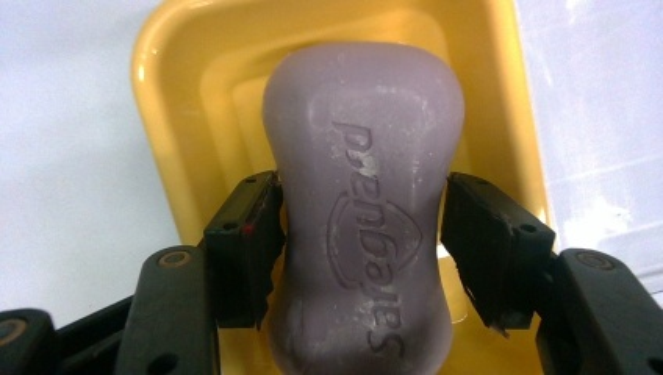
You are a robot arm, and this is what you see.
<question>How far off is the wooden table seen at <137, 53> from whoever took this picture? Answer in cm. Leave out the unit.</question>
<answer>not in the image</answer>
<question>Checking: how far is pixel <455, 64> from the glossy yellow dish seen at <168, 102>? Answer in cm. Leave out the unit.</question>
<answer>7.6</answer>
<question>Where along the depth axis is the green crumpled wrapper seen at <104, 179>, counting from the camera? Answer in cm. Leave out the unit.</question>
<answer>not in frame</answer>
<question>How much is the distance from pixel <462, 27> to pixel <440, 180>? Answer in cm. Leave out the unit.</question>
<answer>4.4</answer>
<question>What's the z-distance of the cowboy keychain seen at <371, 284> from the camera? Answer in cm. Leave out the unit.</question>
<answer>no cowboy keychain visible</answer>
